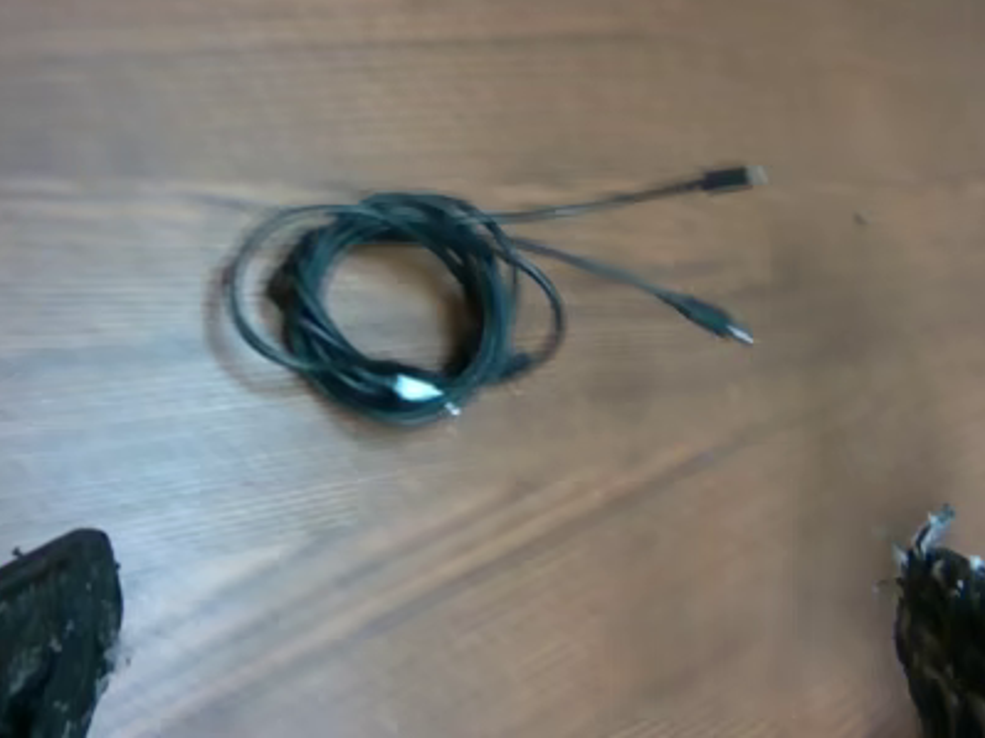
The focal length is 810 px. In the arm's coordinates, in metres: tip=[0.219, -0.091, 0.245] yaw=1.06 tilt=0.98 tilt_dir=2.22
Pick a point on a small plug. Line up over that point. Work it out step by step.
Small plug: pixel (699, 309)
Going straight down, the gripper lands at: (162, 617)
Offset right in the picture ≈ 0.283 m
Offset up in the picture ≈ 0.185 m
Picture right, in the arm's axes = (cos(yaw), sin(yaw)) = (cos(1.06), sin(1.06)) = (0.489, 0.872)
Picture up, in the arm's axes = (-sin(yaw), cos(yaw)) = (-0.872, 0.489)
Move = offset right · picture right + offset up · picture up = 0.283 · (0.489, 0.872) + 0.185 · (-0.872, 0.489) = (-0.023, 0.337) m
Goal = tip + move = (0.219, -0.091) + (-0.023, 0.337) = (0.196, 0.246) m
Length of the move = √((-0.023)² + 0.337²) = 0.338 m
Lined up to begin with (within 0.02 m)? 0.338 ≥ 0.02, so no
